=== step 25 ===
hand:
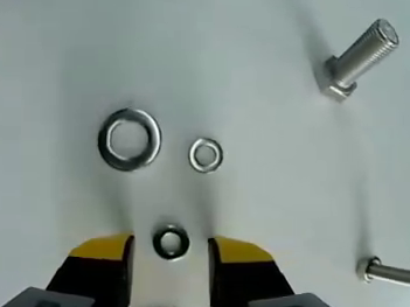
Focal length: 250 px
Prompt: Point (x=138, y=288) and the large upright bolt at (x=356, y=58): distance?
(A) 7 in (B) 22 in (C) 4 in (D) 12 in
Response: (A)

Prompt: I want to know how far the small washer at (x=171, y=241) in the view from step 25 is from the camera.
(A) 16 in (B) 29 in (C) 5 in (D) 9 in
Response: (C)

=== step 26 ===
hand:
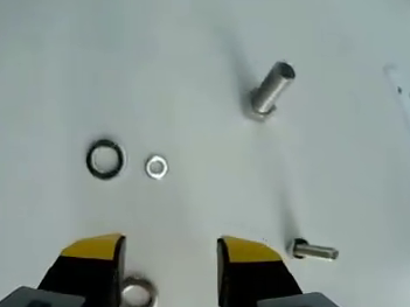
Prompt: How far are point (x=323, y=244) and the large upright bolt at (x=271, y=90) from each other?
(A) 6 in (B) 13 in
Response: (A)

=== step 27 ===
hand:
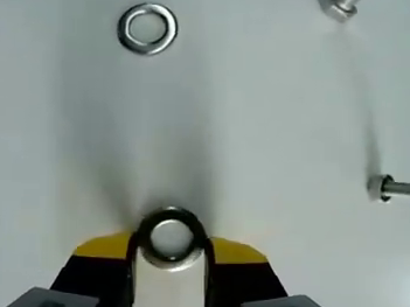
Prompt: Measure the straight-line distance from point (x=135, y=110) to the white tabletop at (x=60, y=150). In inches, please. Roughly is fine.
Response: 2 in

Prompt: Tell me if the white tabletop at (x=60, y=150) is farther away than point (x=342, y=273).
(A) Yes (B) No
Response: (B)

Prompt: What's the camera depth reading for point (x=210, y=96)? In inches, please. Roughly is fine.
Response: 5 in

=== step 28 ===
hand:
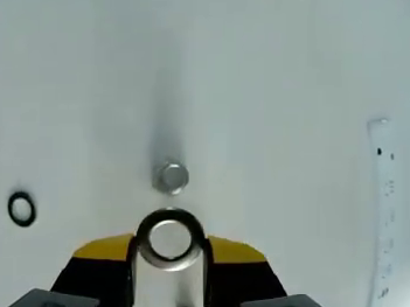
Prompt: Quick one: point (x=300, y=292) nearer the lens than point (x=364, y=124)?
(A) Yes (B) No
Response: (A)

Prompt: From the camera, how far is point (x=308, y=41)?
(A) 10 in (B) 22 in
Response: (A)

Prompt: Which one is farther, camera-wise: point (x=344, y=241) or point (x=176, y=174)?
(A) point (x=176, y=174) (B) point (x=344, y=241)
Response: (B)

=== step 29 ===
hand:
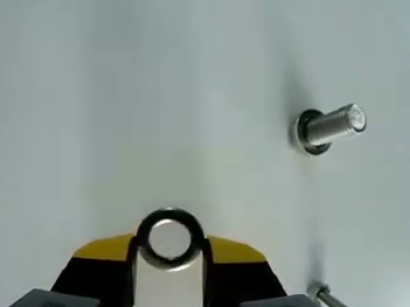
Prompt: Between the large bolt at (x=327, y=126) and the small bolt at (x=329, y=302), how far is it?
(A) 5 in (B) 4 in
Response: (A)

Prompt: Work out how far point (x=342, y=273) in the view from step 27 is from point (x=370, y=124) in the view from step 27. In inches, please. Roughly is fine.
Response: 4 in

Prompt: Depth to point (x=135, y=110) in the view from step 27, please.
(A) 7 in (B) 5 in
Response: (B)

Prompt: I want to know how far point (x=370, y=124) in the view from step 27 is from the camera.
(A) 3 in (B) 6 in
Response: (B)

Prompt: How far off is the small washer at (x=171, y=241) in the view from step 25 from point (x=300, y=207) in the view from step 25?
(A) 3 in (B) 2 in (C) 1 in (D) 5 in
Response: (A)

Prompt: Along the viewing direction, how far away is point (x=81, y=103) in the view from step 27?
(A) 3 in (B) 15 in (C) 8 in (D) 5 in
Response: (D)

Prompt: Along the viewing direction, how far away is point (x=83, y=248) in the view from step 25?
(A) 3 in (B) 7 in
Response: (A)

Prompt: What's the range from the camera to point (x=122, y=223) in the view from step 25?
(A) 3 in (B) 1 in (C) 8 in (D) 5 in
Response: (D)

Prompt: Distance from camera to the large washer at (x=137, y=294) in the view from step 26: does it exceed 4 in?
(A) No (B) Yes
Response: (B)

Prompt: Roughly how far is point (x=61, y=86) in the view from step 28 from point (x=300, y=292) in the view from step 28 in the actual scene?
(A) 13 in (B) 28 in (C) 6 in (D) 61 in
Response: (A)

